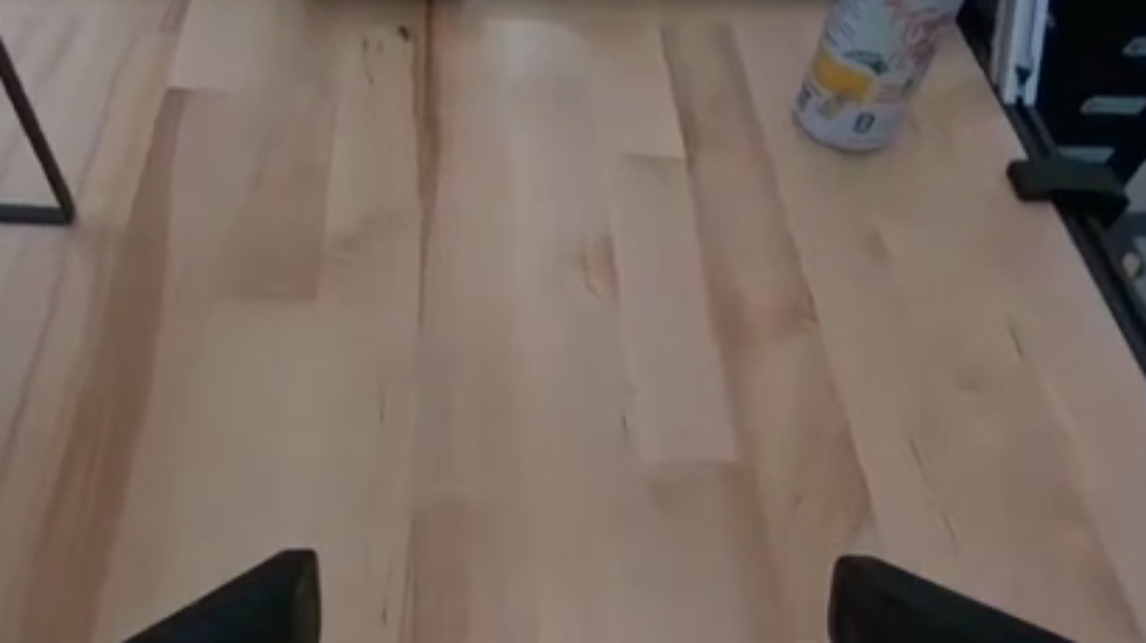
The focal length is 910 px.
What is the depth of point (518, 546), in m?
0.345
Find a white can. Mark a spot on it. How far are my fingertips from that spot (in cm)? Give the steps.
Where the fingertips would meet: pixel (601, 606), depth: about 11.0 cm
White can: pixel (887, 9), depth: about 42.1 cm
Ahead = object depth - fingertip depth = 42.1 - 11.0 = 31.1 cm
Right of the fingertips: about 16.3 cm
Down from the fingertips: about -22.5 cm
Distance = sqrt(ahead^2 + right^2 + down^2) = sqrt(31.1^2 + 16.3^2 + (-22.5)^2) = 41.7 cm
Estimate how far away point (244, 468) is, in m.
0.356
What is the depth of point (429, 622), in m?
0.326
